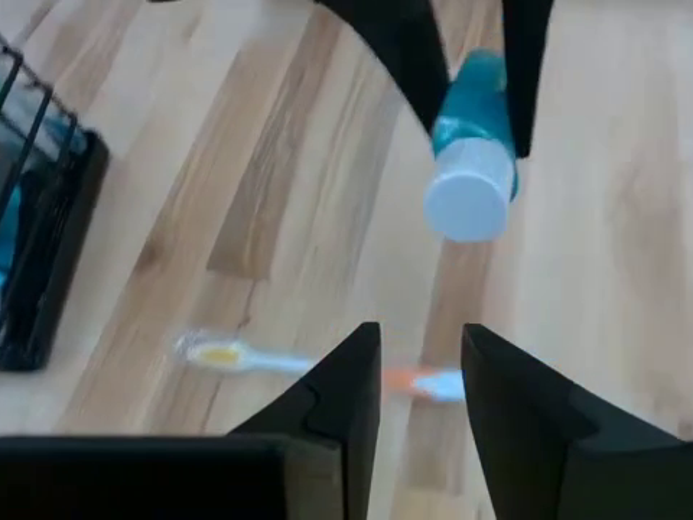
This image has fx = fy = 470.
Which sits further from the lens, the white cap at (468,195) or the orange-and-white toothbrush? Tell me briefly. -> Farther: the orange-and-white toothbrush
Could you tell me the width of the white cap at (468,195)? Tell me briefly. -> Looks like 0.8 in.
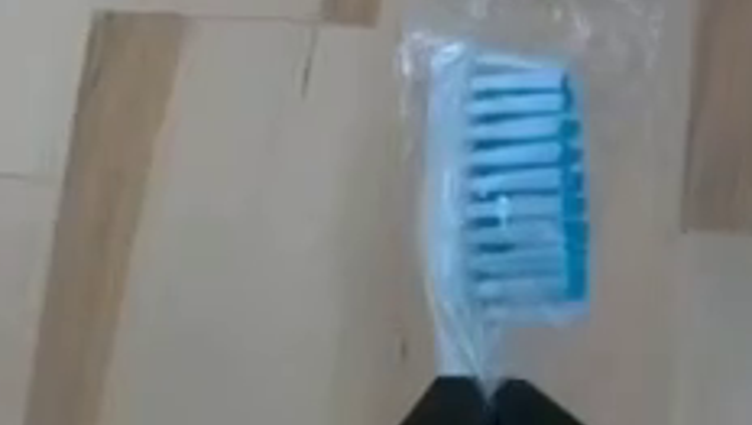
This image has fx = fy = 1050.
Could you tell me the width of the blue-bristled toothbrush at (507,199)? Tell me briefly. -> Looks like 0.9 in.
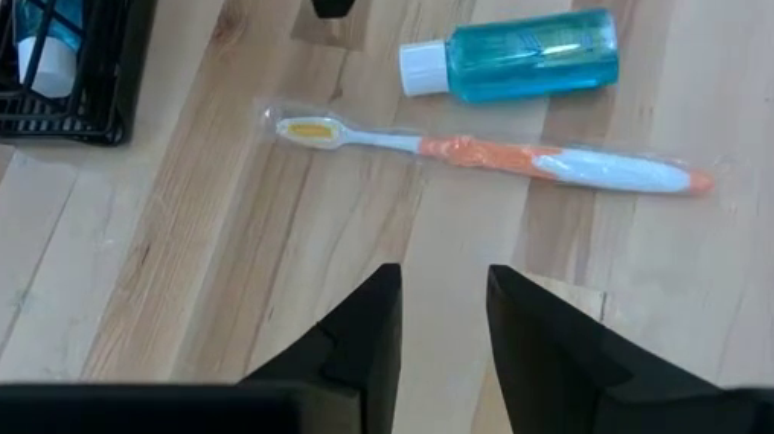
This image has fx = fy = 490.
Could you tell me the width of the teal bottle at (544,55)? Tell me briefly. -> Looks like 1.2 in.
